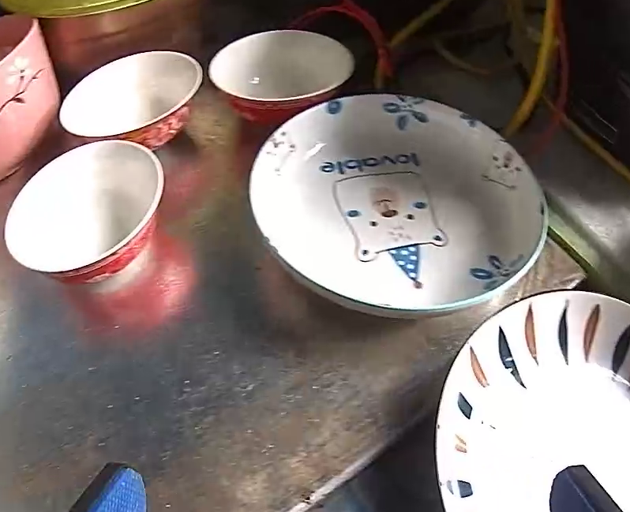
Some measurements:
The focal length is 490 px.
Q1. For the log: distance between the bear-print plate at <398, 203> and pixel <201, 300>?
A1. Around 0.141m.

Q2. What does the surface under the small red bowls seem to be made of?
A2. It seems to be made of worn, shiny metal.

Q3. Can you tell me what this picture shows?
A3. Several bowls and dishes, including three small red ones and a larger one with a cartoon bear, sit on or near a worn metallic surface, with colored cables behind them and gripper tips at the bottom edge.

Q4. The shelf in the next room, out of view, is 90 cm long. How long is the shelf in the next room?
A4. 90 cm long

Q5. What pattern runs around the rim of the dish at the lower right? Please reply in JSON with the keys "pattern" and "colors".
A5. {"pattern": "leaf-like strokes", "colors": ["dark blue", "orange-brown"]}

